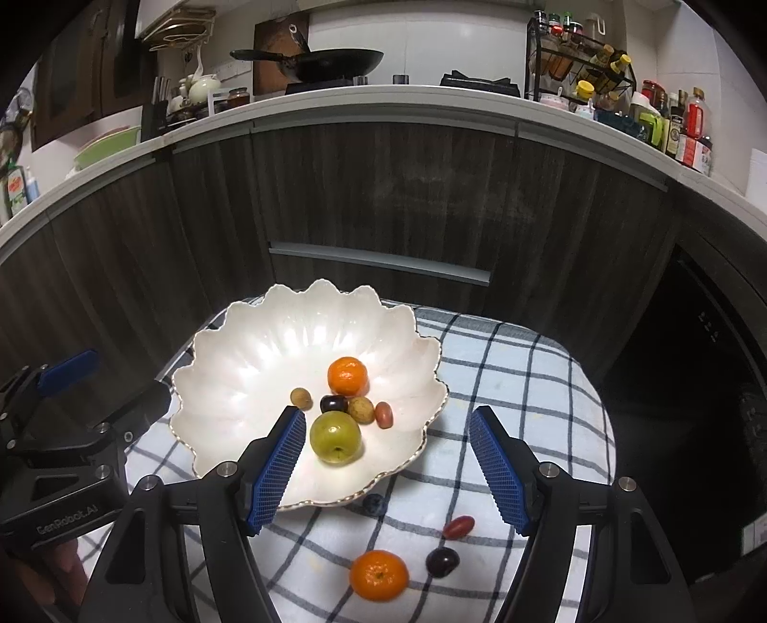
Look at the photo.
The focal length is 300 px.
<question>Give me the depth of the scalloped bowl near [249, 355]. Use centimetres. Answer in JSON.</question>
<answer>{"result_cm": 34.3}</answer>
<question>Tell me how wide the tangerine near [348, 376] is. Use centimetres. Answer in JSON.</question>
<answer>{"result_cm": 4.2}</answer>
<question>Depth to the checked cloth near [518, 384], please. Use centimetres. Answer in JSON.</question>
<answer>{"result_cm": 33.6}</answer>
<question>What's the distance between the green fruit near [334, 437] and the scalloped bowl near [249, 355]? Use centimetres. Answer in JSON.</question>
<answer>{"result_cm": 17.4}</answer>
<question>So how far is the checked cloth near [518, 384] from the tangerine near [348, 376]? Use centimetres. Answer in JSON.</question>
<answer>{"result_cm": 20.6}</answer>
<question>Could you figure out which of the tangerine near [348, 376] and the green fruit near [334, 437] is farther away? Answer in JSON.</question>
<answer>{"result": "tangerine"}</answer>
